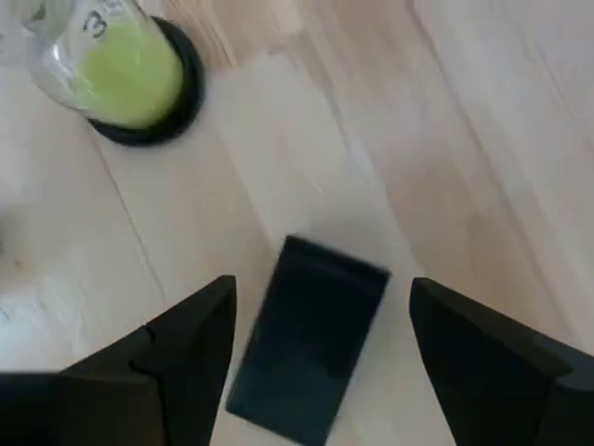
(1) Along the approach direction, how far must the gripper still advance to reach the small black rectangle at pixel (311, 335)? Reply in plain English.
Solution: In the pointing direction, the distance still to close between the jaws and the small black rectangle at pixel (311, 335) is 0.6 inches.
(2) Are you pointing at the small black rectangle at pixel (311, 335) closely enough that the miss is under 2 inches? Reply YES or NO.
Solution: YES
